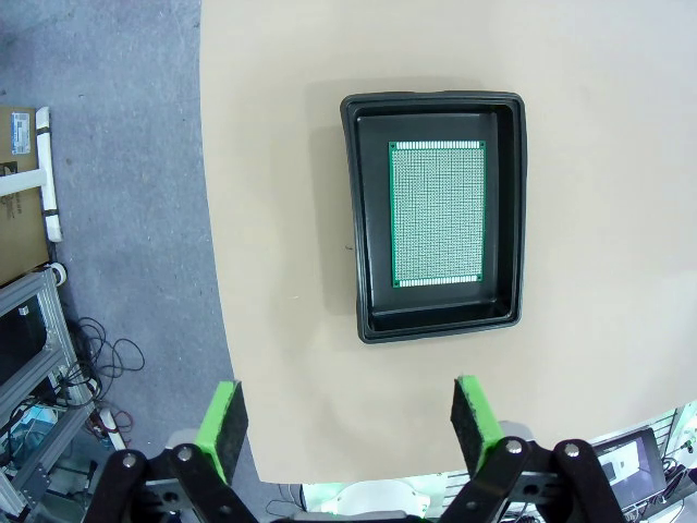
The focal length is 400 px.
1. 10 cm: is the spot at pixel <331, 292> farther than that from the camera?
yes
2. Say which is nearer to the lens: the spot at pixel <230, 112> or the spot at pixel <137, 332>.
the spot at pixel <230, 112>
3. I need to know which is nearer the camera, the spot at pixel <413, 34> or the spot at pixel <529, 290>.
the spot at pixel <413, 34>
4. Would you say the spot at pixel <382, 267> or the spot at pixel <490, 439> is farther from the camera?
the spot at pixel <382, 267>
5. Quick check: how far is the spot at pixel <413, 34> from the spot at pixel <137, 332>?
about 140.3 cm
